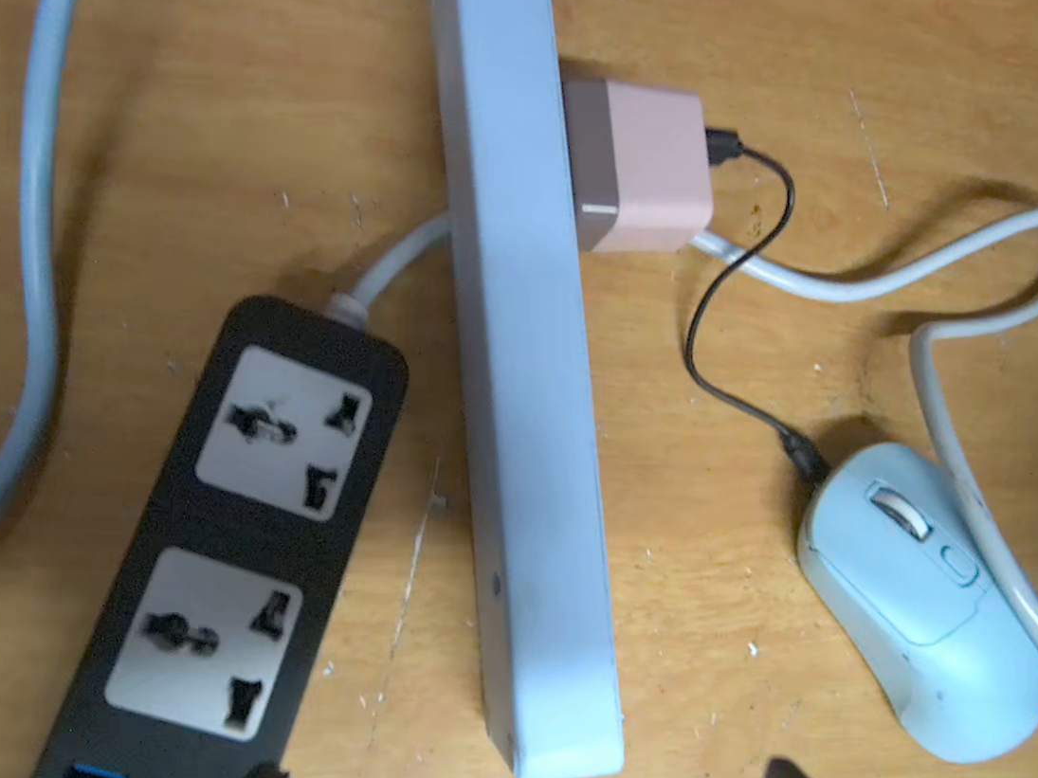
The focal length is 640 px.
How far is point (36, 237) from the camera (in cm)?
16.6
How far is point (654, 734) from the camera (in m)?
0.202
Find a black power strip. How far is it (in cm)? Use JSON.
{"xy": [192, 677], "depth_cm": 14.5}
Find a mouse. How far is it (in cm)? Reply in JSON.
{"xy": [887, 551], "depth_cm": 20.2}
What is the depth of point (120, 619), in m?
0.143
